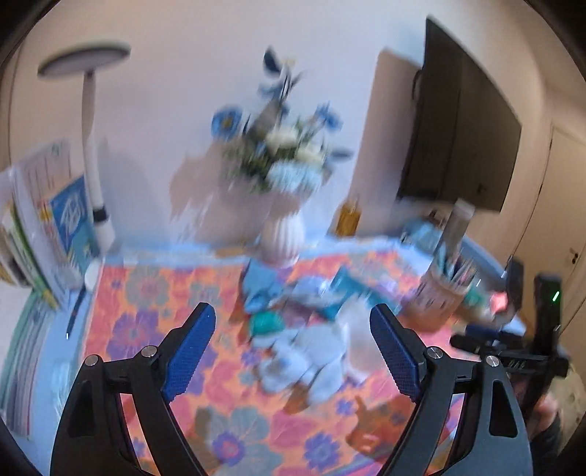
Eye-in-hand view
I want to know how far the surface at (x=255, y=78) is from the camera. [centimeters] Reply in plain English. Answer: In camera coordinates, the surface at (x=255, y=78) has a depth of 35.6 centimeters.
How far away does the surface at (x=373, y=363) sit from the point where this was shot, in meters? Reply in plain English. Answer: The camera is separated from the surface at (x=373, y=363) by 0.289 meters.
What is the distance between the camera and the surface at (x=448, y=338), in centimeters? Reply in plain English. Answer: The estimated depth of the surface at (x=448, y=338) from the camera is 34.0 centimeters.
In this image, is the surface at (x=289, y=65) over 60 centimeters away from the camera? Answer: No
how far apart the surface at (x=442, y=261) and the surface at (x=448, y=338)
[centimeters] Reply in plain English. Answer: From the surface at (x=442, y=261) to the surface at (x=448, y=338) it is 16.5 centimeters.
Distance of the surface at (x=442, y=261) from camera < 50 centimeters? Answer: Yes
